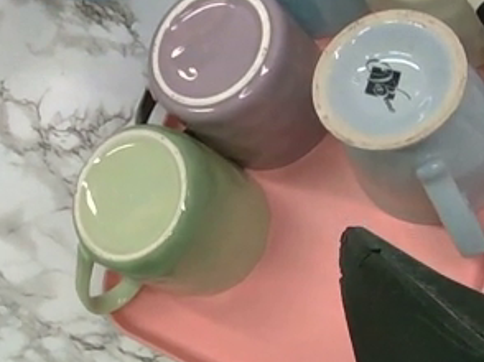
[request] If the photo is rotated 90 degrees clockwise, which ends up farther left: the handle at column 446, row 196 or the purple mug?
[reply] The handle.
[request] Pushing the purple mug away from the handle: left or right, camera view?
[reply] Left.
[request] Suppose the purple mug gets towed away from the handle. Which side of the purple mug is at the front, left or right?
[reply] Left.
